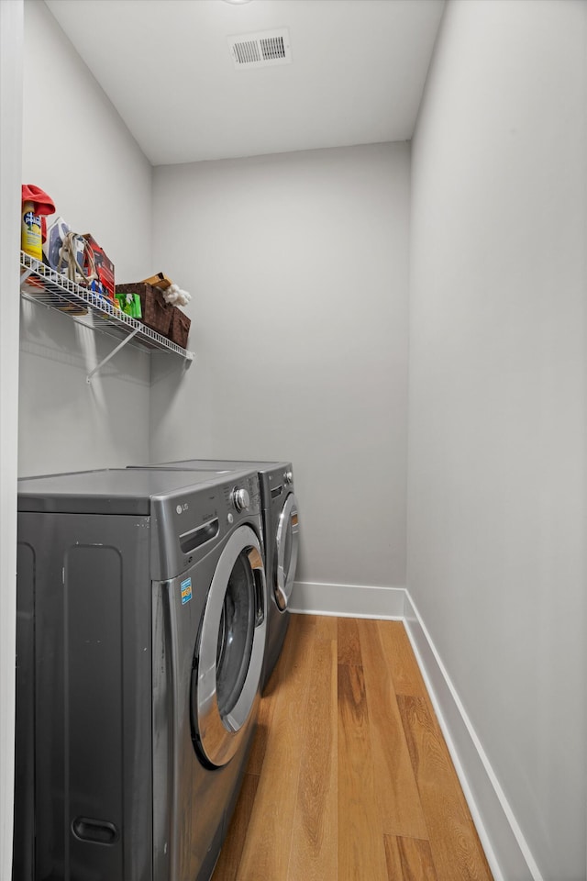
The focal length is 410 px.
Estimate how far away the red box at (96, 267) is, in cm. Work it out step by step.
Edges: (84, 234), (113, 301)
Real size ≈ 27.6 cm
Size in pixels = sqrt((113 - 84)^2 + (301 - 234)^2) = 73 px
Distance from the camera = focal length * real size / size in pixels = 410 * 27.6 / 73 = 155.0 cm
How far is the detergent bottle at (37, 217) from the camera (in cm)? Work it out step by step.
Edges: (38, 187), (37, 260)
Real size ≈ 21.7 cm
Size in pixels = sqrt((38 - 37)^2 + (260 - 187)^2) = 73 px
Distance from the camera = focal length * real size / size in pixels = 410 * 21.7 / 73 = 121.9 cm
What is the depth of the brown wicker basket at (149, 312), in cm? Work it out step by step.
Edges: (120, 284), (167, 336)
Real size ≈ 33.0 cm
Size in pixels = sqrt((167 - 120)^2 + (336 - 284)^2) = 70 px
Distance from the camera = focal length * real size / size in pixels = 410 * 33.0 / 70 = 193.3 cm
